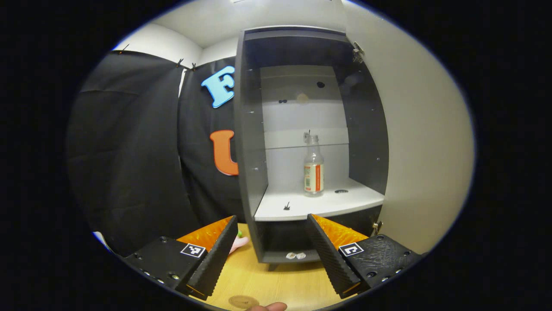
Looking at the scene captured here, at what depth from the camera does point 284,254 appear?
12.61 inches

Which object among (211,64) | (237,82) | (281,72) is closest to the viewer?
(237,82)

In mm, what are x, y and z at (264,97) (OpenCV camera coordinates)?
(-47, -282, 529)

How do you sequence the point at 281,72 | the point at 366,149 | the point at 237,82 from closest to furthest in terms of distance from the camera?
the point at 237,82, the point at 366,149, the point at 281,72

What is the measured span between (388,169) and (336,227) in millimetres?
278

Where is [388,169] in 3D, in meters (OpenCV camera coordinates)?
(0.285, 0.037, 0.262)

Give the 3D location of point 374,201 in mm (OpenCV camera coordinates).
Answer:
(259, 130, 275)

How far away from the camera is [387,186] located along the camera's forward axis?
257 mm

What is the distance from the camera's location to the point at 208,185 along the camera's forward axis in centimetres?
75.8

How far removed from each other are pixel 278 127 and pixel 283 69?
0.32 m

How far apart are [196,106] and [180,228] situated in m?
0.94

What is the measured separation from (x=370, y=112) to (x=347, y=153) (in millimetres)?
250

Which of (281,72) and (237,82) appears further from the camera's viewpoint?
(281,72)

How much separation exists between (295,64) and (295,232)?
31.05 inches

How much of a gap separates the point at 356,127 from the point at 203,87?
98.2 cm

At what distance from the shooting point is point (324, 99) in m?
0.52

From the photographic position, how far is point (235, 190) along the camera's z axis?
2.430 ft

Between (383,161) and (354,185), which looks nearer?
(383,161)

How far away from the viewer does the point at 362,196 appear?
0.31 metres

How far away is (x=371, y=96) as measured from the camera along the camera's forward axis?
289mm

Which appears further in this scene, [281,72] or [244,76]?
[281,72]

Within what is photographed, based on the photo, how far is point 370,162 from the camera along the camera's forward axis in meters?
0.36

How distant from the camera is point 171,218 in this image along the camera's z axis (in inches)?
23.57
